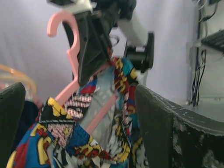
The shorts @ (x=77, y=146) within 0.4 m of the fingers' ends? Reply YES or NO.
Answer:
YES
